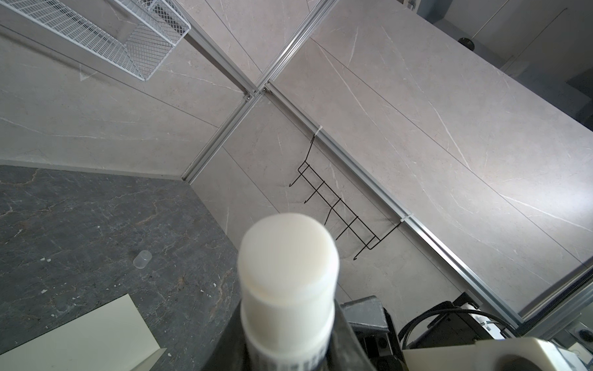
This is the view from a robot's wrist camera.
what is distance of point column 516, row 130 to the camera 618mm
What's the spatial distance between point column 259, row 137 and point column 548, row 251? 882mm
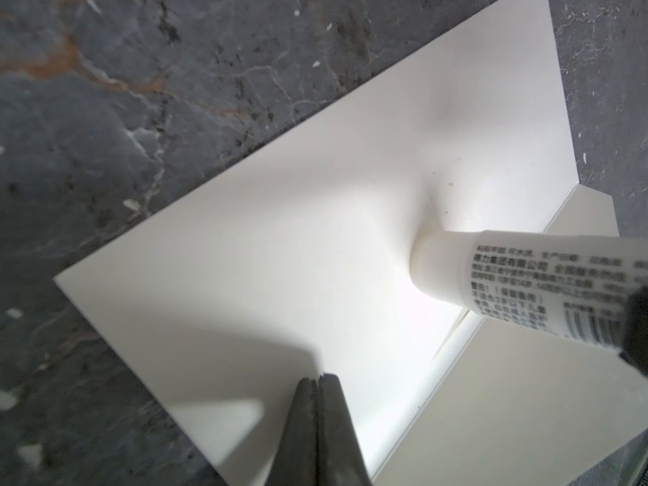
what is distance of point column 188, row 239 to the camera 77mm
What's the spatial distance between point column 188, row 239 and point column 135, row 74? 36mm
